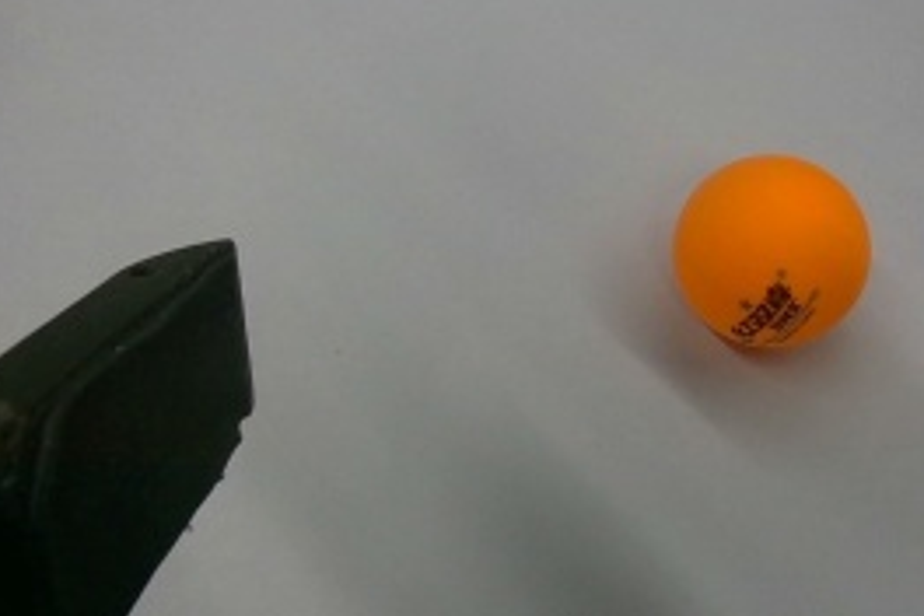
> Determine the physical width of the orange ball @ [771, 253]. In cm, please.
3.8
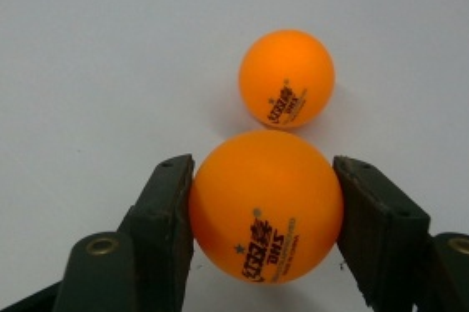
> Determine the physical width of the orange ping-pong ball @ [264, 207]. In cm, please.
3.3
